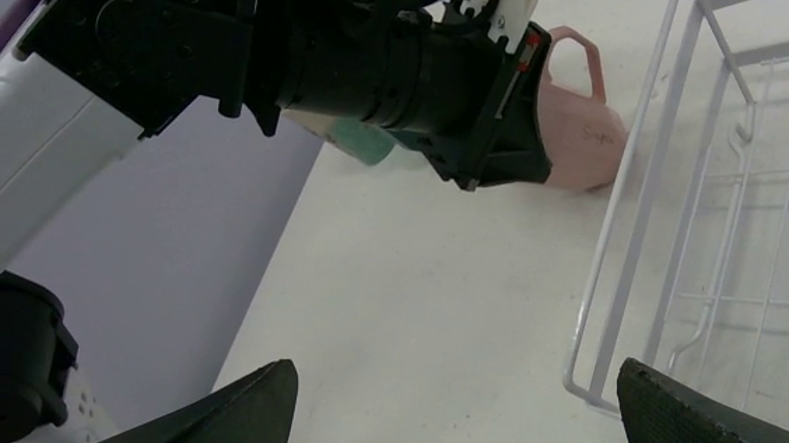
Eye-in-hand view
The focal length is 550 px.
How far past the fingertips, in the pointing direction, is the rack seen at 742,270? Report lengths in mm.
163 mm or so.

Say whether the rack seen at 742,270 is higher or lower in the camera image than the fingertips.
In the camera image, the rack seen at 742,270 appears higher than the fingertips.

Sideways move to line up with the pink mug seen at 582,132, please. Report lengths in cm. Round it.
Estimate: 9 cm right.

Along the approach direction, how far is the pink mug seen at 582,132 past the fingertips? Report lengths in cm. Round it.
Close to 26 cm.

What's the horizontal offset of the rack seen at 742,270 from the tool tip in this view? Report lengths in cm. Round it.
19 cm right, more or less.

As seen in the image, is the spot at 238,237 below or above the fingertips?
In the image, the spot at 238,237 is above the fingertips.

